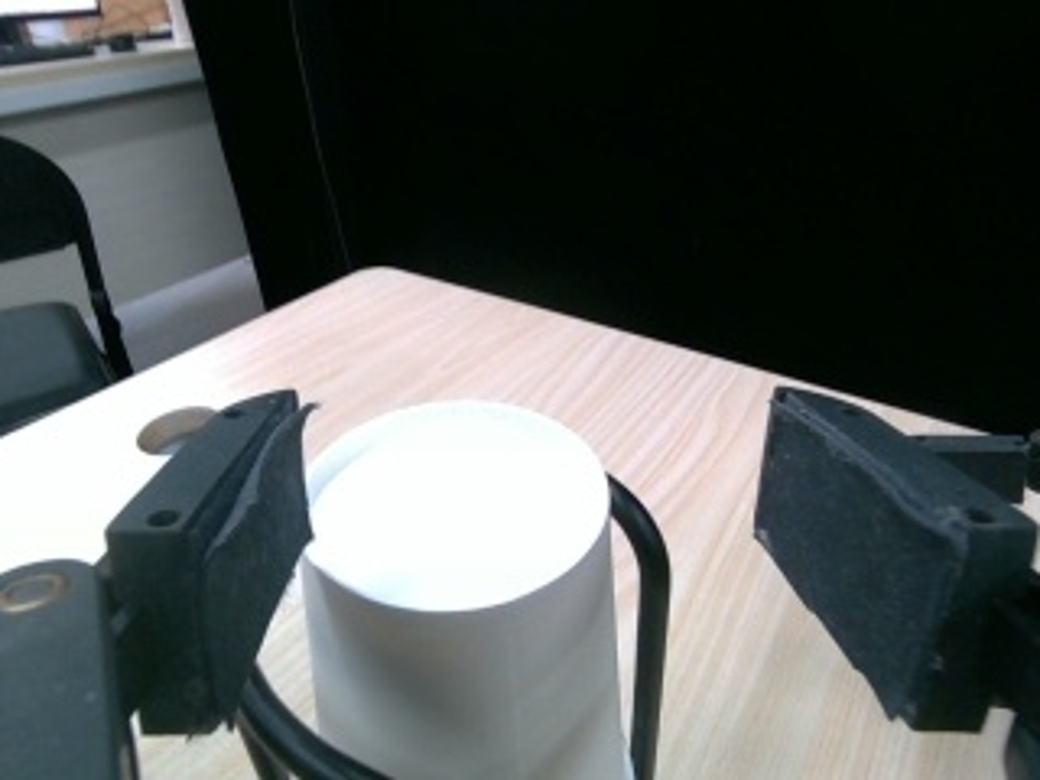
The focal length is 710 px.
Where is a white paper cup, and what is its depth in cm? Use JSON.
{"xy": [456, 563], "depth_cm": 12.2}
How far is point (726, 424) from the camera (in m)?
0.40
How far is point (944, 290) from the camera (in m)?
0.84
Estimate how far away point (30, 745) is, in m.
0.05
